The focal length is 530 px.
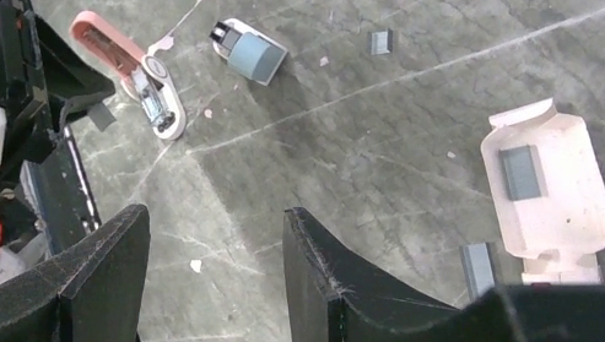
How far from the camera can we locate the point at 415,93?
300mm

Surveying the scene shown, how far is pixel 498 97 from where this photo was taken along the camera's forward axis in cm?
27.8

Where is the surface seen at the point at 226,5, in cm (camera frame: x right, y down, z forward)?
(-5.6, -12.1, 38.2)

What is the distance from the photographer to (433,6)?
302mm

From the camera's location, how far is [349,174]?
313 millimetres

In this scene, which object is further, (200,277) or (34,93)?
(200,277)

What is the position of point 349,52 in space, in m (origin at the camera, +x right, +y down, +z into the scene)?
(0.027, -0.072, 0.325)

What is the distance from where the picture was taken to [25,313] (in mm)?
72

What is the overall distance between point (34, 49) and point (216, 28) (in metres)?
0.127

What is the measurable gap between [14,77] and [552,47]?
0.844 ft

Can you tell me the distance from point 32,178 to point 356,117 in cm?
32.9

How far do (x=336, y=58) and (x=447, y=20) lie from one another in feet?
0.218

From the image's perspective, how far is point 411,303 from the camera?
0.081 meters

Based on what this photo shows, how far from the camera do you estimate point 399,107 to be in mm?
304

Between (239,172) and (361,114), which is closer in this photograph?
(361,114)

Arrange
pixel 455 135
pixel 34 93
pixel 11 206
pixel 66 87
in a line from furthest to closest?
1. pixel 66 87
2. pixel 455 135
3. pixel 34 93
4. pixel 11 206

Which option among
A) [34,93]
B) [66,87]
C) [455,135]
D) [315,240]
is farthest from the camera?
[66,87]

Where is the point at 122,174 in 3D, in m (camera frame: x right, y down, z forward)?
(-0.145, 0.003, 0.414)

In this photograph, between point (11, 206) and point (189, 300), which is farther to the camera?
point (189, 300)

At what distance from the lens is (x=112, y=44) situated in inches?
14.95

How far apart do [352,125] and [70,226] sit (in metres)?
0.268

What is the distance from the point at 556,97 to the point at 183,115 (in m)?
0.238

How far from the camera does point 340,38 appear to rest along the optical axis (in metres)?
0.329
